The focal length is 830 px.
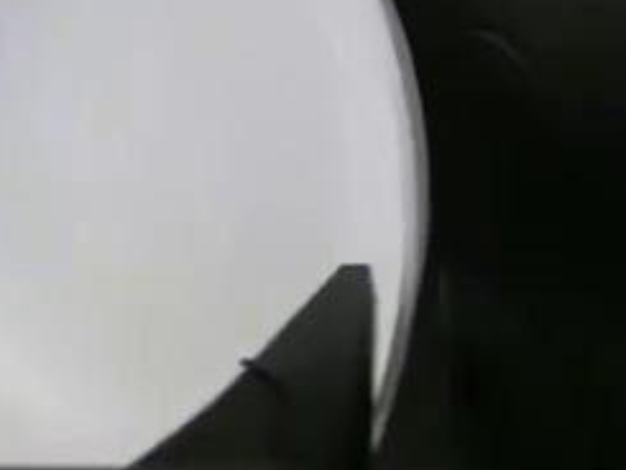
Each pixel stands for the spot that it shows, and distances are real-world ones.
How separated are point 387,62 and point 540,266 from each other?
0.217 feet

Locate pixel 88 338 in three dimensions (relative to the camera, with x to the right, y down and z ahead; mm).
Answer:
(-46, 21, 173)

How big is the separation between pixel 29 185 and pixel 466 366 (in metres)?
0.116

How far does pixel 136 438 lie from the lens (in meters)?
0.169

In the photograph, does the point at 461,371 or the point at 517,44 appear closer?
the point at 461,371

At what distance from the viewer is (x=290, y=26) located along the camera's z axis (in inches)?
5.77

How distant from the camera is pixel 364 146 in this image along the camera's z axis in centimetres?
14.3

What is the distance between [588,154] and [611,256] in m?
0.019

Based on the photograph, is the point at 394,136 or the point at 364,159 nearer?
the point at 394,136

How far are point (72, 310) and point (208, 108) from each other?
0.172ft

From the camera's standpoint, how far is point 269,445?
62mm

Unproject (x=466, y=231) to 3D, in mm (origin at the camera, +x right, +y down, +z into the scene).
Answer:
(29, -1, 157)

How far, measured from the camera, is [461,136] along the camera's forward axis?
15.4 centimetres

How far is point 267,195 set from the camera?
6.12 inches

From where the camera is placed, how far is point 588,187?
0.485 ft

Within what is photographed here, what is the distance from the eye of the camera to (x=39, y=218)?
6.86 inches

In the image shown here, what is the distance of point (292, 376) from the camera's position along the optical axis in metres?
0.074

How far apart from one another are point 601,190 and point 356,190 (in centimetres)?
4.4

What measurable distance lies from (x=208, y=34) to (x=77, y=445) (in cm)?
8.6

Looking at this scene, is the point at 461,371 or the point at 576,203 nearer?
the point at 461,371

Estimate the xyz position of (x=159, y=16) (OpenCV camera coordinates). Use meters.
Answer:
(-0.029, -0.042, 0.156)
